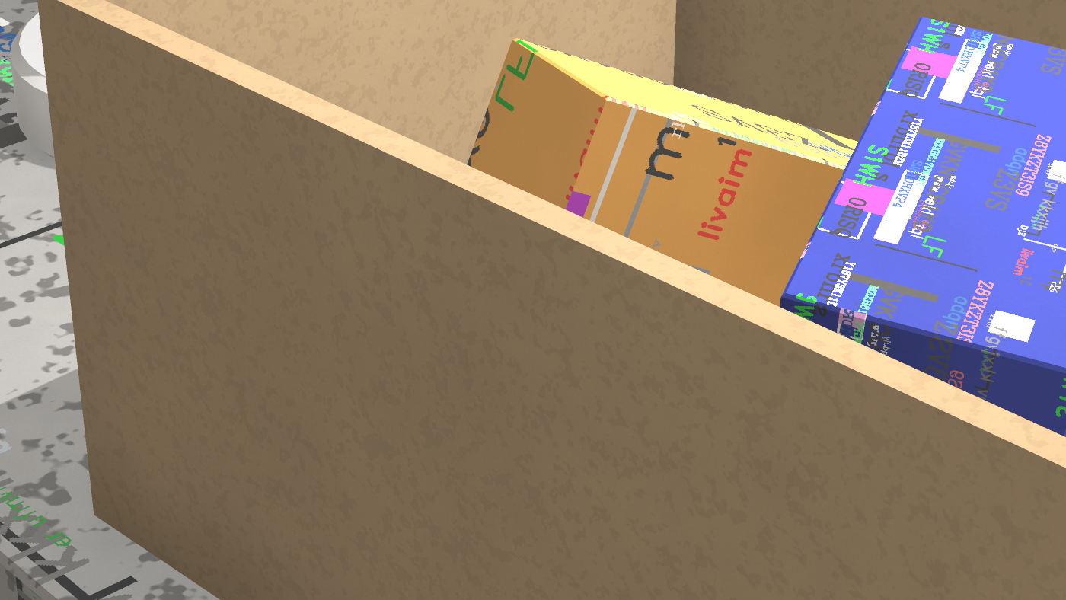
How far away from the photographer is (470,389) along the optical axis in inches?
21.95

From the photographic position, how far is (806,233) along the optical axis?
647 millimetres

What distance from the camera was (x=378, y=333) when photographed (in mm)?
576

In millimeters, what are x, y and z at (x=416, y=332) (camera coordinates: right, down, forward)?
(-28, 8, 564)

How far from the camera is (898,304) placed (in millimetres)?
514

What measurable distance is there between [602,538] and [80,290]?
20.2cm

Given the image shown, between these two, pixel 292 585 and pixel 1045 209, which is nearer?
pixel 1045 209

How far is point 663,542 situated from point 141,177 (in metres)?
0.187

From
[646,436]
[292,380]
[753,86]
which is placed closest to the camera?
[646,436]

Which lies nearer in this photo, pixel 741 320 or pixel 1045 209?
pixel 741 320

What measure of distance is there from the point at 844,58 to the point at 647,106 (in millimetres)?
175

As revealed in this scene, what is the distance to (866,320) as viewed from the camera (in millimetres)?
511

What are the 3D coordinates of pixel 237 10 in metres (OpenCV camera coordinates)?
(-0.084, -0.082, 0.673)

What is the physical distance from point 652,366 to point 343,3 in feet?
0.767

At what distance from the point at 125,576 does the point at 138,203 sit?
121 millimetres

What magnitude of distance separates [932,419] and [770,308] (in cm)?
4.7

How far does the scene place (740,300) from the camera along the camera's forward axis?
0.489 m

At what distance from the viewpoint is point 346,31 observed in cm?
70.7

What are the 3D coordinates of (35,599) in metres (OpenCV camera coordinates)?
(-0.144, 0.087, 0.686)

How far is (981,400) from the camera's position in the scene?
1.498 feet

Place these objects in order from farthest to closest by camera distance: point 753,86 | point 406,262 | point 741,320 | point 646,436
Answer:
1. point 753,86
2. point 406,262
3. point 646,436
4. point 741,320

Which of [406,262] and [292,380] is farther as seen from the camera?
[292,380]

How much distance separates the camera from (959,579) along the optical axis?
46.6 cm
